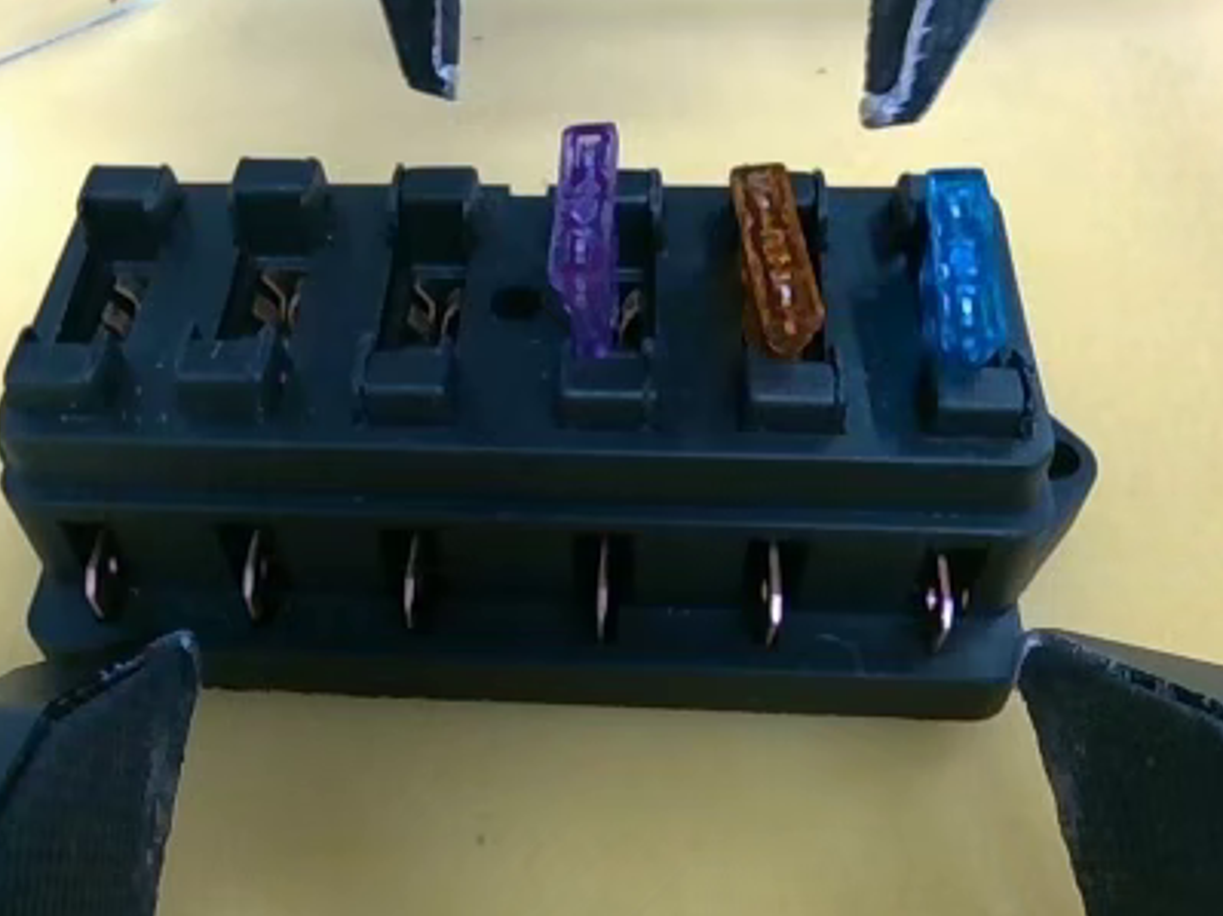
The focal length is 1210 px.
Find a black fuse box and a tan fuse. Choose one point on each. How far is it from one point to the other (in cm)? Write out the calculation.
Black fuse box: pixel (308, 433), depth ≈ 10.2 cm
Tan fuse: pixel (780, 280), depth ≈ 10.0 cm
Difference across the image ≈ 4.1 cm
Depth difference = 10.2 − 10.0 = 0.2 cm
Straight-line distance = √(difference across the image² + depth difference²) = √(4.1² + 0.2²) = 4.1 cm
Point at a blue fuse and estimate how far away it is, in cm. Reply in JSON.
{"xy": [963, 301], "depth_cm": 9.8}
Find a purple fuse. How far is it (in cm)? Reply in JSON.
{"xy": [590, 151], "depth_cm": 10.8}
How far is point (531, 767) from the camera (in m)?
0.115
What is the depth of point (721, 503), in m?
0.101
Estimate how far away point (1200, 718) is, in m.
0.073
